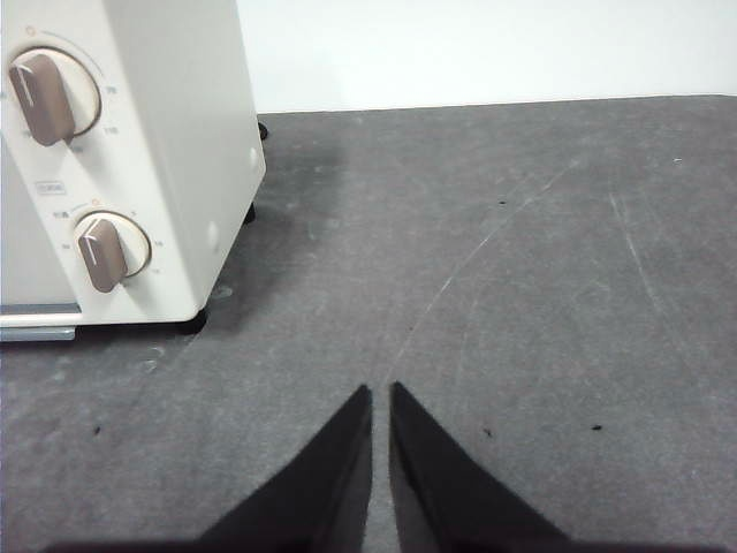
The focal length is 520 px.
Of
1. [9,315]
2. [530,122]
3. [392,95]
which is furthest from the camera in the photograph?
[392,95]

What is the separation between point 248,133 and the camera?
390 millimetres

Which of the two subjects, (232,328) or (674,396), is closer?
(674,396)

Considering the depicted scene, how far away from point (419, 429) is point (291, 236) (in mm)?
337

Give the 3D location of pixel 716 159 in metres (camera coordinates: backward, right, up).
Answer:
(-0.512, 0.333, 0.113)

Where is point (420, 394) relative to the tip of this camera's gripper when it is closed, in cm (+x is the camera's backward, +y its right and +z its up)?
(-15.1, 2.2, -3.4)

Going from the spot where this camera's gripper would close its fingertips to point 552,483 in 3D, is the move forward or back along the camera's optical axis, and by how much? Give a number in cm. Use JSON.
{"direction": "forward", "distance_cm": 10.6}

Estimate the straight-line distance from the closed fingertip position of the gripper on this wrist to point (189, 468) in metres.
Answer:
0.16

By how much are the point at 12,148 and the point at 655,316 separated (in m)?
0.35

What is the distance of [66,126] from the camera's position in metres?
0.22

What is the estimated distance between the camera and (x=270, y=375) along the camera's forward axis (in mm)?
291

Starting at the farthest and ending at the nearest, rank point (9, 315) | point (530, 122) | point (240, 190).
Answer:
point (530, 122) > point (240, 190) > point (9, 315)

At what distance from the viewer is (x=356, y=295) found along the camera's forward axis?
0.35 meters

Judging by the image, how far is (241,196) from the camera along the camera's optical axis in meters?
0.37

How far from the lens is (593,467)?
0.23 metres

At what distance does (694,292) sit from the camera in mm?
339

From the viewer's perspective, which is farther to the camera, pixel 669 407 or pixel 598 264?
pixel 598 264

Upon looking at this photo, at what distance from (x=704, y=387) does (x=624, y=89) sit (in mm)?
514

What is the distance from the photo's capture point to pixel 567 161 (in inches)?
20.49

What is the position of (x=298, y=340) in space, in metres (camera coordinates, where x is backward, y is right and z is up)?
(-0.314, -0.048, -0.040)

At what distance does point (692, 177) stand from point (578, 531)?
39.0 cm

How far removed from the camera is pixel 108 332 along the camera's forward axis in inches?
12.85

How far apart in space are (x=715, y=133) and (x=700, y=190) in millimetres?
164

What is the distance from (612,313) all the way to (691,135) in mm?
358

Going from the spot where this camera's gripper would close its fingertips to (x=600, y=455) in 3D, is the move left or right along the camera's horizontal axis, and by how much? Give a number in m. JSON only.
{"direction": "right", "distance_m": 0.102}

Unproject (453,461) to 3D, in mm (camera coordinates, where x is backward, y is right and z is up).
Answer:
(-84, 12, -30)

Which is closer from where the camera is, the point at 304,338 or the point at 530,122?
the point at 304,338
